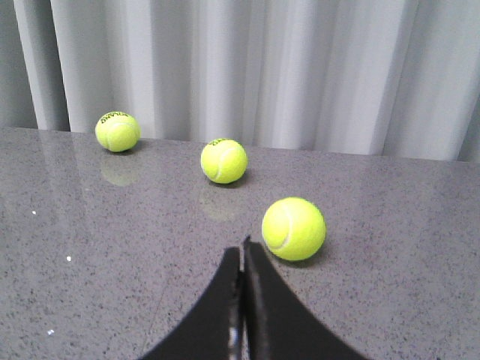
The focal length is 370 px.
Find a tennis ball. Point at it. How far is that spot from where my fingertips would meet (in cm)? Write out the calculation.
Where the fingertips would meet: at (247, 272), depth ≈ 11.7 cm
Tennis ball: at (294, 228), depth ≈ 37.0 cm
Forward = object depth - fingertip depth = 37.0 - 11.7 = 25.3 cm
Right of the fingertips ≈ 5.4 cm
Down from the fingertips ≈ 2.5 cm
Straight-line distance = √(forward² + right² + down²) = √(25.3² + 5.4² + 2.5²) = 26.0 cm
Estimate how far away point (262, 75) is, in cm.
65.8
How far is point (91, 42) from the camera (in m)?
0.65
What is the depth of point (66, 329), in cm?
30.8
